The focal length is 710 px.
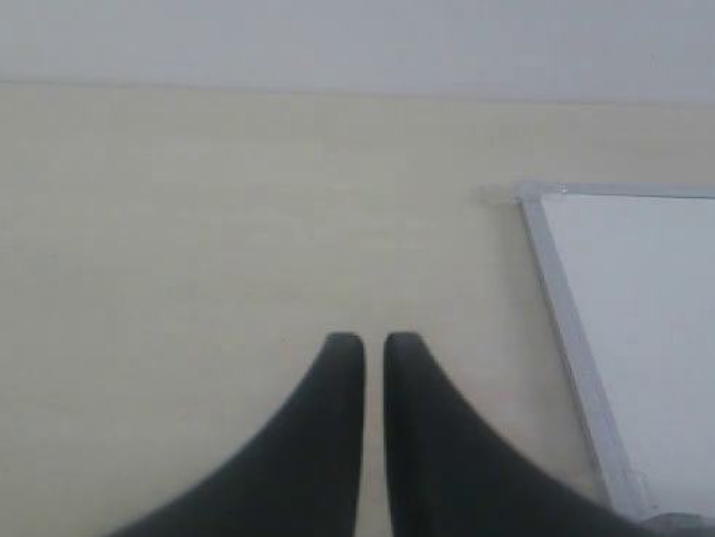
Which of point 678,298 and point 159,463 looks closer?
point 159,463

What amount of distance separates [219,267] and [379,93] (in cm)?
29.5

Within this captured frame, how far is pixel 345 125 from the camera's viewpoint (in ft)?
2.015

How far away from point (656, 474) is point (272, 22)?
0.491 m

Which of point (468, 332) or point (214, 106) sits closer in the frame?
point (468, 332)

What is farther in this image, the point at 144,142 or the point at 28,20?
the point at 28,20

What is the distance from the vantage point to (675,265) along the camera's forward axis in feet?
1.452

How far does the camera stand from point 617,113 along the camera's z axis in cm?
64.4

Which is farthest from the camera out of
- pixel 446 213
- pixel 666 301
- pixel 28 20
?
pixel 28 20

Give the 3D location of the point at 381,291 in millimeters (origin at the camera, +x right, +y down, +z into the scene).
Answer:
(14, 14, 431)

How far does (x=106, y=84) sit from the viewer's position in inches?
26.64

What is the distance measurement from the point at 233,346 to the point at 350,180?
0.191 metres

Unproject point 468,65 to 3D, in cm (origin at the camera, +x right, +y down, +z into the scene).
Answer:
(10.3, -18.9, 65.0)

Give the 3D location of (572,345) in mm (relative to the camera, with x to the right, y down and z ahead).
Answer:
(116, 41, 384)

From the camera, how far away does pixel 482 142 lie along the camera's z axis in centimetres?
59.2

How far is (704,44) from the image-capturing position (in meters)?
0.621

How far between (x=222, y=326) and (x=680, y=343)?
0.254 meters

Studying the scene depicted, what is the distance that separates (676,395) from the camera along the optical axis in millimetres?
358

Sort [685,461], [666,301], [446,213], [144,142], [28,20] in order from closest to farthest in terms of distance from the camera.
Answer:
1. [685,461]
2. [666,301]
3. [446,213]
4. [144,142]
5. [28,20]

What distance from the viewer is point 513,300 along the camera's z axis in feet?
1.389

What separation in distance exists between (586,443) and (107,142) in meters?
0.434

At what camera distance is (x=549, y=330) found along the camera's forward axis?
403 mm

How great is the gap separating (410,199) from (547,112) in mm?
210
